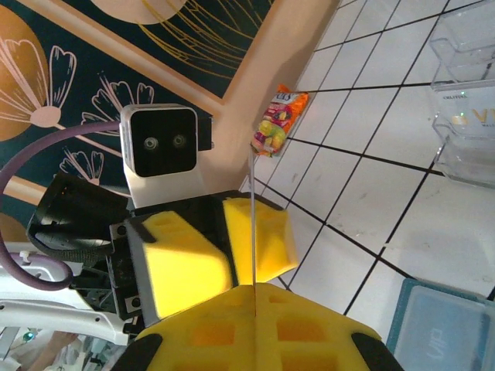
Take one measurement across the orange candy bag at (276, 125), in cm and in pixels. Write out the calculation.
True size: about 13.2 cm
Opposite edges: (261, 154), (294, 92)
Size in pixels = sqrt((294 - 261)^2 + (154 - 92)^2) = 70 px
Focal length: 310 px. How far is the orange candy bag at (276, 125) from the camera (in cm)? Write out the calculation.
Depth = focal length * true size / size in pixels = 310 * 13.2 / 70 = 58.5 cm
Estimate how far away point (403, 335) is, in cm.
24.9
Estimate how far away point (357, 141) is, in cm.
41.0
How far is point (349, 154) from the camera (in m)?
0.412
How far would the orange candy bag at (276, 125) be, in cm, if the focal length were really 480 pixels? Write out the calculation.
Depth = focal length * true size / size in pixels = 480 * 13.2 / 70 = 90.5 cm
